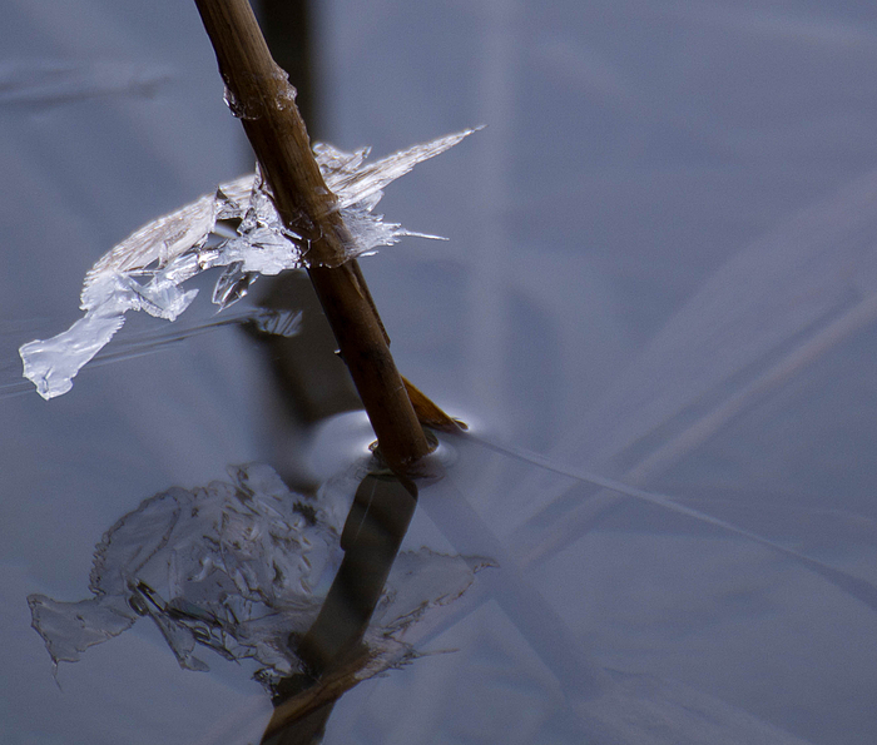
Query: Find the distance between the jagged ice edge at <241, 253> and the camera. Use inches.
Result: 6.5 inches
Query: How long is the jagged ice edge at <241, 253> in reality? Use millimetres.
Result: 70 millimetres
